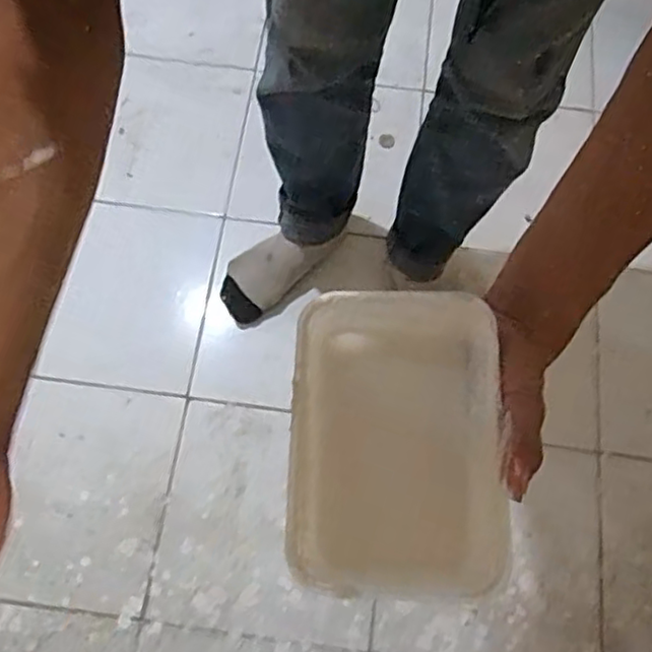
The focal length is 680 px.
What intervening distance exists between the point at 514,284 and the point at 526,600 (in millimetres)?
612

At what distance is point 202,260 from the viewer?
103.5cm

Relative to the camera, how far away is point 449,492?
37.9cm

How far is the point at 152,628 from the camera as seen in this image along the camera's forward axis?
848mm

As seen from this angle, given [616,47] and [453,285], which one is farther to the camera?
[616,47]

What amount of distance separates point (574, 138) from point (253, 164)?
545 mm

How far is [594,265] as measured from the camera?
1.291 ft

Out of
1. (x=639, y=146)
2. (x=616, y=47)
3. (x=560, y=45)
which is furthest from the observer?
(x=616, y=47)

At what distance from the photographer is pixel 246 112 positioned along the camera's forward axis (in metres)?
1.121

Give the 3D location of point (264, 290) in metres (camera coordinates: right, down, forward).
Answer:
(-0.090, -0.051, 0.990)

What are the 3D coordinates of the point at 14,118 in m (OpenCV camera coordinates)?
(-0.117, -0.078, 0.255)

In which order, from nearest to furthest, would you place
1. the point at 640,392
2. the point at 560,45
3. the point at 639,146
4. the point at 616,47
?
the point at 639,146, the point at 560,45, the point at 640,392, the point at 616,47

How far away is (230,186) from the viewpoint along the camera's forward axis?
3.557ft

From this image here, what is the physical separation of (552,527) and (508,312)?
0.610 m

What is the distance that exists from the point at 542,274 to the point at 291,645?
64.4cm

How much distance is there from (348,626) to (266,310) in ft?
1.448

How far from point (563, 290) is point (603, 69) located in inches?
34.95

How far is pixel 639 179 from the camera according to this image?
382 mm

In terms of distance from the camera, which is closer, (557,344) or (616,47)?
(557,344)

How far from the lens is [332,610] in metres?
0.867

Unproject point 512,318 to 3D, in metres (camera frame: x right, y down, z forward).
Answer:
(0.112, -0.005, 0.407)

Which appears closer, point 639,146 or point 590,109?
point 639,146

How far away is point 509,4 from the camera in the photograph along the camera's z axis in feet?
1.970
